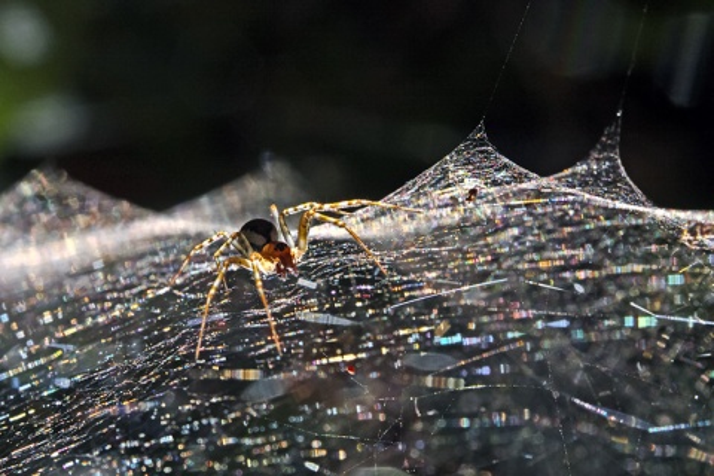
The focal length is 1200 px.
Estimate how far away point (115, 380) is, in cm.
6.9
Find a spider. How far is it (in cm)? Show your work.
Location: (274, 250)
Opposite edges: (170, 283), (411, 208)
Size in pixels = √((411 − 170)² + (283 − 208)²) = 252 px
Real size ≈ 1.8 cm
Depth = focal length × real size / size in pixels = 1200 × 1.8 / 252 = 8.6 cm
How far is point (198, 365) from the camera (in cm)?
6.9
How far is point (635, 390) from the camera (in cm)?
6.4
